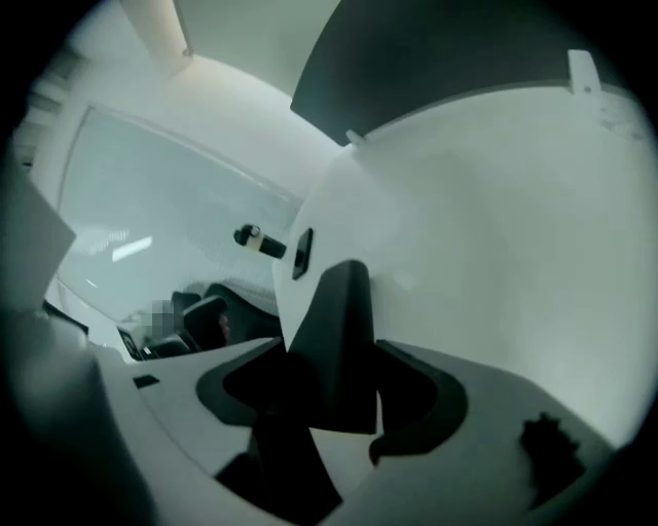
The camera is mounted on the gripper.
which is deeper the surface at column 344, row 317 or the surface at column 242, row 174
surface at column 242, row 174
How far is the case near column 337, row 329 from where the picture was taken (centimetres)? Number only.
10.4
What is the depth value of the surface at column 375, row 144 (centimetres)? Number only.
36.0
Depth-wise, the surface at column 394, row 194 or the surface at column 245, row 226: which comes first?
surface at column 394, row 194
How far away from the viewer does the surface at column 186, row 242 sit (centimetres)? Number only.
63.1
